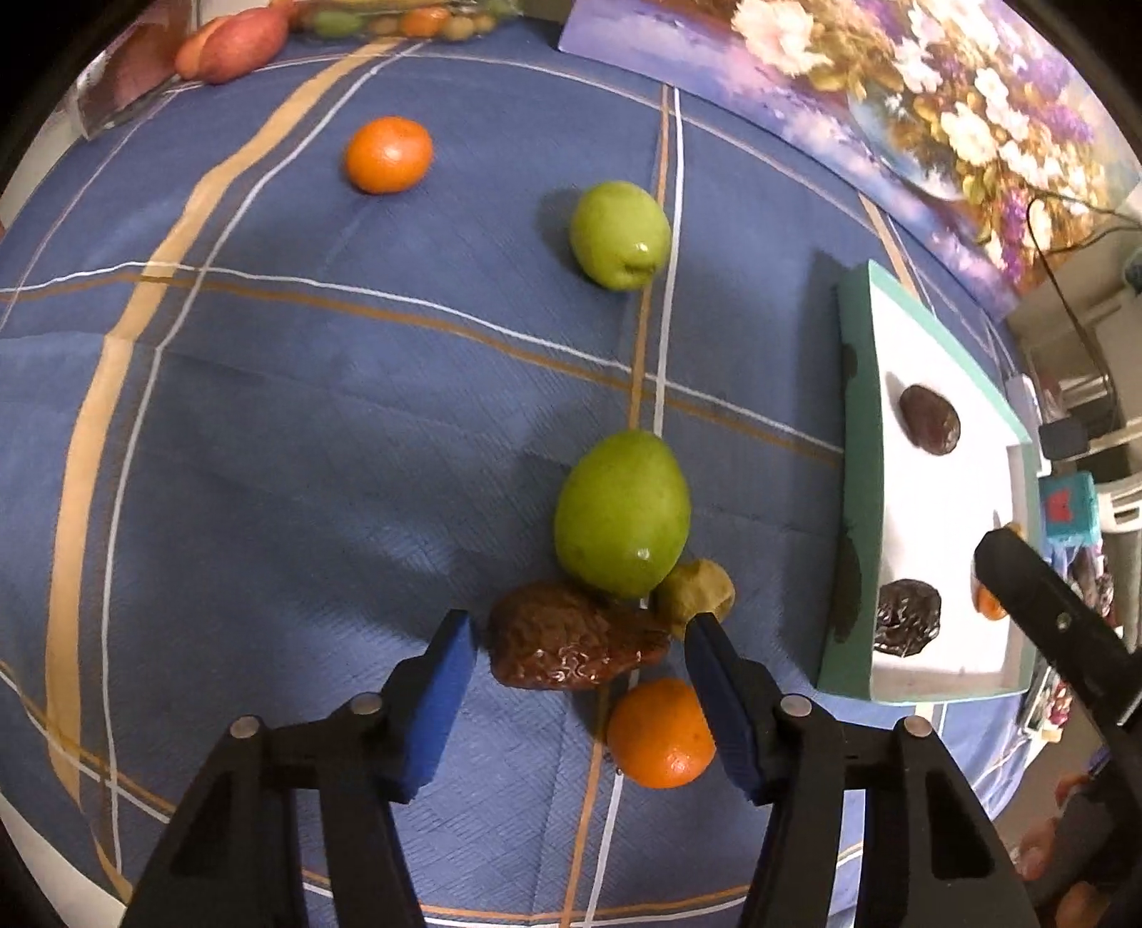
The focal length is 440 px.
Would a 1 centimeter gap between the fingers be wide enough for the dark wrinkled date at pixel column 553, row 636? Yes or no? no
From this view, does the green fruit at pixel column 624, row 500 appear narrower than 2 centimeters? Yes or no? no
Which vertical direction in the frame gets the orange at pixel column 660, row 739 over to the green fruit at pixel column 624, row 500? up
